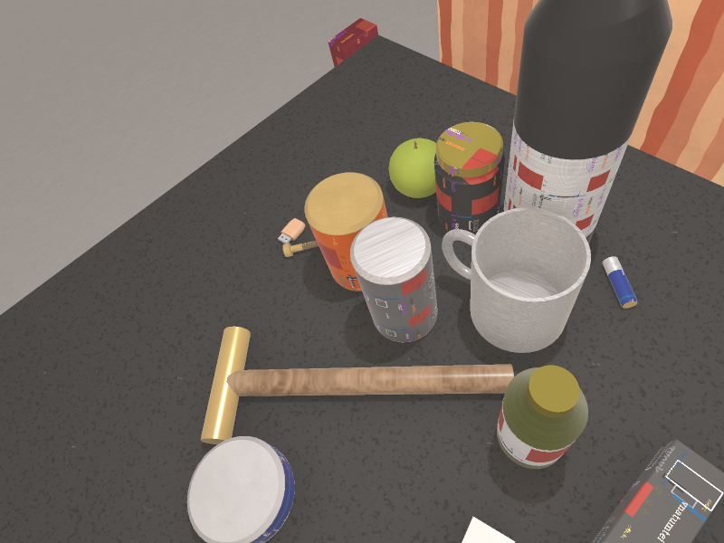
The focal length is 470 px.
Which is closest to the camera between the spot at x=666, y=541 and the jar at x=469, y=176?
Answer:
Checking the spot at x=666, y=541 against the jar at x=469, y=176, the one with less depth is the spot at x=666, y=541.
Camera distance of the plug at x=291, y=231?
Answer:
From the look of it, the plug at x=291, y=231 is 55.1cm from the camera.
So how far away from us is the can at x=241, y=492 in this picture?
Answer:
The can at x=241, y=492 has a depth from the camera of 38.2cm.
